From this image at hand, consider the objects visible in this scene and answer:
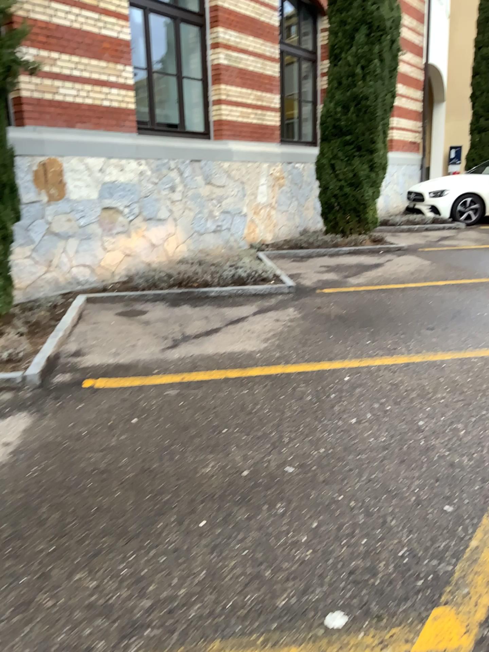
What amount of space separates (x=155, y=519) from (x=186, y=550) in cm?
24

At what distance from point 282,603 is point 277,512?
494 millimetres

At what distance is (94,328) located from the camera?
15.4ft

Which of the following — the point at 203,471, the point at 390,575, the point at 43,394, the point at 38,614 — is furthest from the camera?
the point at 43,394

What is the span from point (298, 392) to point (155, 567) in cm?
170

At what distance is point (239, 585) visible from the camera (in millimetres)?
1865

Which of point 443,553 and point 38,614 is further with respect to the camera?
point 443,553

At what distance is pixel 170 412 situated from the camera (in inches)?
127

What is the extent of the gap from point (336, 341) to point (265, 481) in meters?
2.06

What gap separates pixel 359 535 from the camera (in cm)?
210

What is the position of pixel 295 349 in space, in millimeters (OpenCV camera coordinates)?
(405, 234, 4219)

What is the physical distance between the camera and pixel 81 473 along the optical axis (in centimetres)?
258

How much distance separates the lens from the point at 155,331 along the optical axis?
4699mm

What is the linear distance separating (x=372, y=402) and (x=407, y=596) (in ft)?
4.96

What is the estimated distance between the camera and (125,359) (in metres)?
4.09

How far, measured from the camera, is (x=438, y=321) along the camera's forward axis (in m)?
4.70

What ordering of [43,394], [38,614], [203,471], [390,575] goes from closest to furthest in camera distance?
1. [38,614]
2. [390,575]
3. [203,471]
4. [43,394]

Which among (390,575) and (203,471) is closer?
(390,575)

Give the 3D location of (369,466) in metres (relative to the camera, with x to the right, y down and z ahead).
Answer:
(0.60, 0.70, 2.58)

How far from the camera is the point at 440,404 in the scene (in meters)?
3.14

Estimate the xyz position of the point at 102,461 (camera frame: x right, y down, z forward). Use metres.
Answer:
(-0.70, 0.71, 2.69)

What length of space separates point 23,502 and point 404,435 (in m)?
1.88
